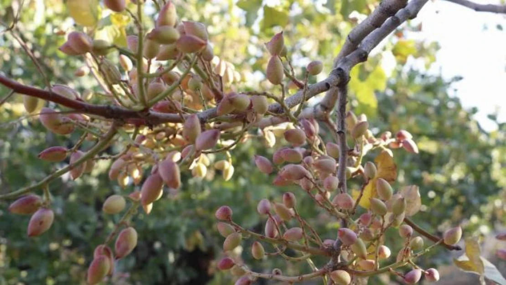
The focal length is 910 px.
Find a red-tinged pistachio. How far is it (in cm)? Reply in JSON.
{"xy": [26, 205], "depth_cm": 59.4}
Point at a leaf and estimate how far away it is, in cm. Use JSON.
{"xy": [412, 199], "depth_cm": 67.9}
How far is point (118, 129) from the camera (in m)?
0.563
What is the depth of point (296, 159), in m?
0.671
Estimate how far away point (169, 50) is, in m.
0.604
